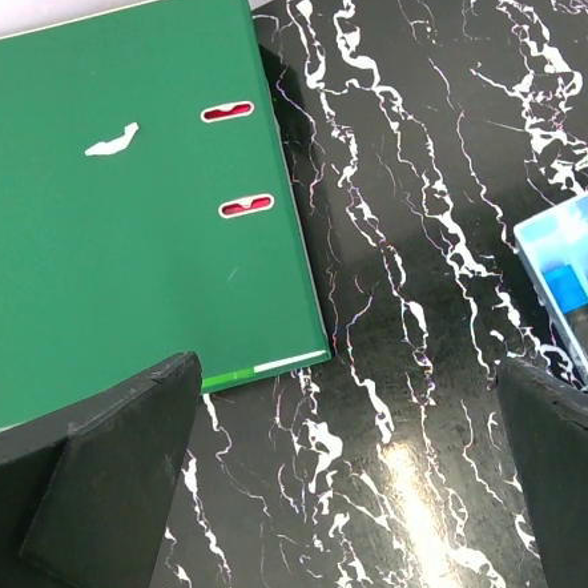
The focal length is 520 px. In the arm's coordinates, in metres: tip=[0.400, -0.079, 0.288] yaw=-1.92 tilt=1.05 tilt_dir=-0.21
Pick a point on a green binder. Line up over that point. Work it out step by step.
Green binder: pixel (116, 232)
Where the gripper would land: (432, 380)
Error right in the image ≈ -0.221 m
Error up in the image ≈ 0.106 m
Image right, in the arm's axes = (cos(yaw), sin(yaw)) = (cos(-1.92), sin(-1.92)) = (-0.342, -0.940)
Image up, in the arm's axes = (-sin(yaw), cos(yaw)) = (0.940, -0.342)
Move = error right × image right + error up × image up = -0.221 × (-0.342, -0.940) + 0.106 × (0.940, -0.342) = (0.175, 0.171) m
Target = tip + move = (0.400, -0.079) + (0.175, 0.171) = (0.575, 0.092) m
Length of the move = √(0.175² + 0.171²) = 0.245 m
Lined up to begin with (within 0.02 m)? 0.245 ≥ 0.02, so no
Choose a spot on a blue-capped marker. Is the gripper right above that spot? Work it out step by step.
Blue-capped marker: pixel (562, 280)
Where the gripper would land: (432, 380)
Error right in the image ≈ 0.096 m
Error up in the image ≈ 0.071 m
Image right, in the arm's axes = (cos(yaw), sin(yaw)) = (cos(-1.92), sin(-1.92)) = (-0.342, -0.940)
Image up, in the arm's axes = (-sin(yaw), cos(yaw)) = (0.940, -0.342)
Move = error right × image right + error up × image up = 0.096 × (-0.342, -0.940) + 0.071 × (0.940, -0.342) = (0.034, -0.115) m
Target = tip + move = (0.400, -0.079) + (0.034, -0.115) = (0.434, -0.194) m
Length of the move = √(0.034² + (-0.115)²) = 0.120 m
Lined up (within 0.02 m)? 0.120 ≥ 0.02, so no
